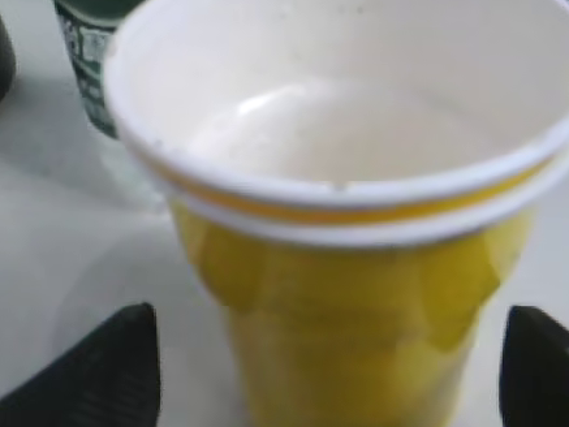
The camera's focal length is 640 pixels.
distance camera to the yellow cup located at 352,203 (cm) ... 7
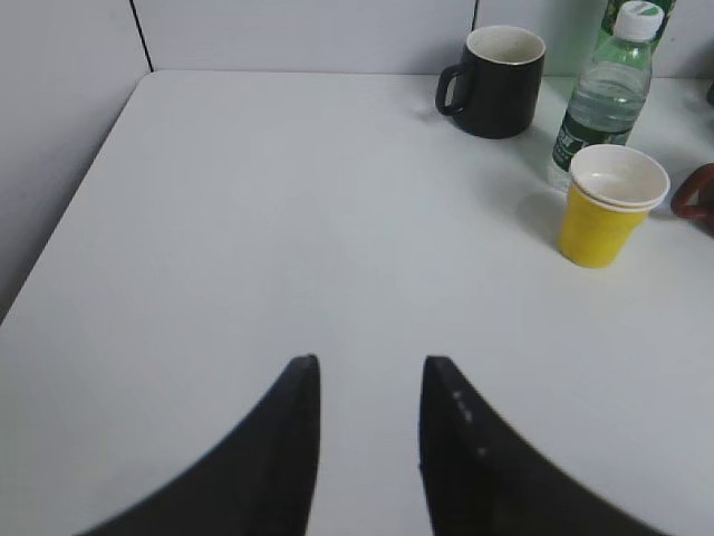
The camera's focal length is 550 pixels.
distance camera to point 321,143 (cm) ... 58
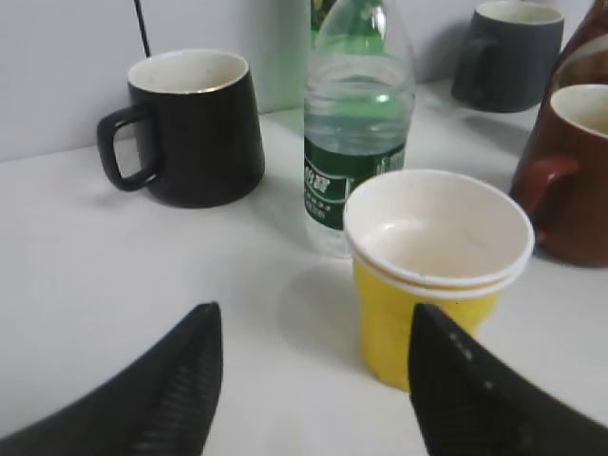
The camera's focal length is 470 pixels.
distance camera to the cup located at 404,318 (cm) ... 19
